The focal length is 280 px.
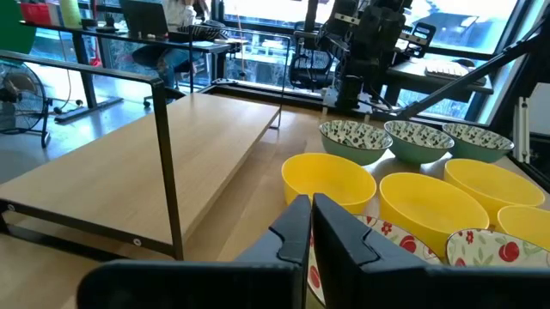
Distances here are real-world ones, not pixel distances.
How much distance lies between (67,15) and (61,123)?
84.2cm

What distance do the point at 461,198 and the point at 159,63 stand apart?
93.29 inches

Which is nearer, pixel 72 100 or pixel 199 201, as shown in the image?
pixel 199 201

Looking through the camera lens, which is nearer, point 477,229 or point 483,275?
point 483,275

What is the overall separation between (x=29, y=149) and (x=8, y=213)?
85.02 inches

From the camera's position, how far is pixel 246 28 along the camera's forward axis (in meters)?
3.047

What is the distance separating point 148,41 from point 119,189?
6.337ft

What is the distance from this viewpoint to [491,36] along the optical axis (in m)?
2.729

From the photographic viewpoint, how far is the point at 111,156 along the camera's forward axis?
0.340m

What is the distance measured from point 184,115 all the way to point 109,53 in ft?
11.559

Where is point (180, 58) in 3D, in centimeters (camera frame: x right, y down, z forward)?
(-80.8, -82.5, 231.6)

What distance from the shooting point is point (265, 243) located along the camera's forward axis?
2.60 inches

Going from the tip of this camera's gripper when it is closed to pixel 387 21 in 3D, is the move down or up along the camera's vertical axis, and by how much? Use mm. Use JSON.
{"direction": "up", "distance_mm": 260}

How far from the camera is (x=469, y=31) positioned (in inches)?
108.41

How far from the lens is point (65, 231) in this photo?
0.289 metres

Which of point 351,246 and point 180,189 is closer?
point 351,246

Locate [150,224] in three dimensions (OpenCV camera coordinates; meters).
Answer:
(-0.114, 0.060, 0.249)

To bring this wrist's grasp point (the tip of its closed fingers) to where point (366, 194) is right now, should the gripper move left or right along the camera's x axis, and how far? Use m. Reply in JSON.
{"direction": "right", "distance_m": 0.097}

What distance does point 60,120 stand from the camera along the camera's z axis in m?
2.294

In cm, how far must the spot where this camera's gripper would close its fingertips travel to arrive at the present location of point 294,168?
26.4

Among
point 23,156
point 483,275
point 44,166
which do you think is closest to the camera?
point 483,275

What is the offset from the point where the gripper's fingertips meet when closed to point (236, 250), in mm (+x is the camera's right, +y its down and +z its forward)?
(-53, 77, 179)

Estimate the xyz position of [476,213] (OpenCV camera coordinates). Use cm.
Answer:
(23.6, 6.6, 32.7)

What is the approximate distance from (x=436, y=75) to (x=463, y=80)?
418mm

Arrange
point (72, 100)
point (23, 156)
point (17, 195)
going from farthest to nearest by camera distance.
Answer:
1. point (72, 100)
2. point (23, 156)
3. point (17, 195)

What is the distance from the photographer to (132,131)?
407 millimetres

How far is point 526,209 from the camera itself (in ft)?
1.100
